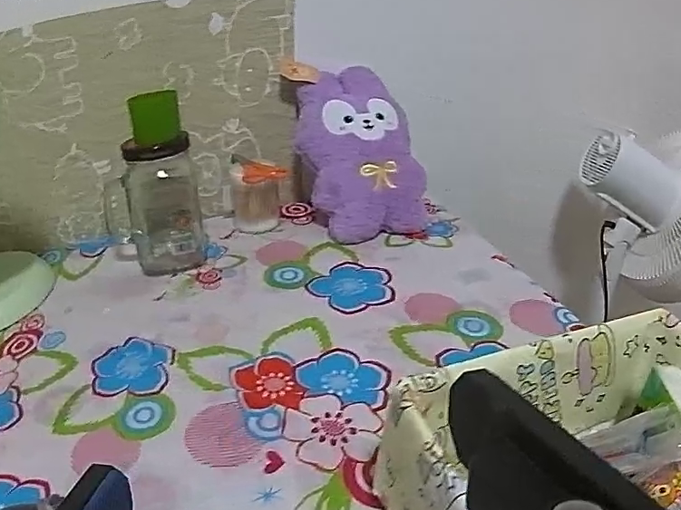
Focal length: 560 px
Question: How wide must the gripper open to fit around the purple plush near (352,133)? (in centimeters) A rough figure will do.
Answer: It's about 12 centimeters across.

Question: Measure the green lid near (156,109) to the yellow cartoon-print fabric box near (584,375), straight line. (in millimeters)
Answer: 440 millimeters or so.

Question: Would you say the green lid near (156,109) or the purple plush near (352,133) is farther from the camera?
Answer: The purple plush, by depth.

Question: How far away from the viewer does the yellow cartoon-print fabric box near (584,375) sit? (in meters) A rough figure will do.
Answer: It's about 0.31 meters away.

